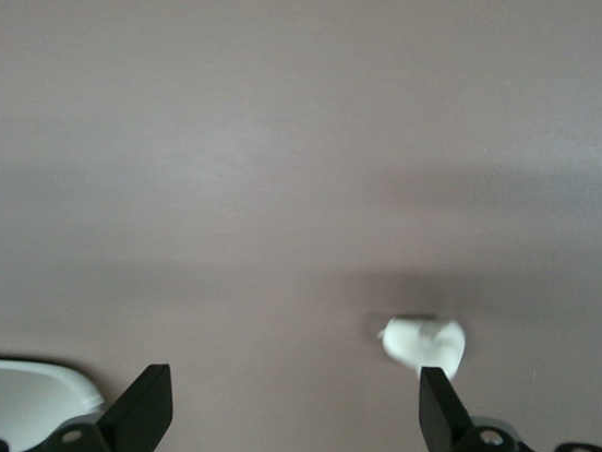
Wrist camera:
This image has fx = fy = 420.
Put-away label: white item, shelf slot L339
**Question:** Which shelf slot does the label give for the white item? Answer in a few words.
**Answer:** Shelf slot L339

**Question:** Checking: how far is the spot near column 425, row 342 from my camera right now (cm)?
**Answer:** 32.6

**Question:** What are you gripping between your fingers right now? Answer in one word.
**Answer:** Nothing

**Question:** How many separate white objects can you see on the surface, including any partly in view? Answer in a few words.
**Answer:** Two white objects

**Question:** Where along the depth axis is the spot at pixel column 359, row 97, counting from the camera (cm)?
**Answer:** 32.2

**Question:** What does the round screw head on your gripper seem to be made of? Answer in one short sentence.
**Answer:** It seems to be made of metal.

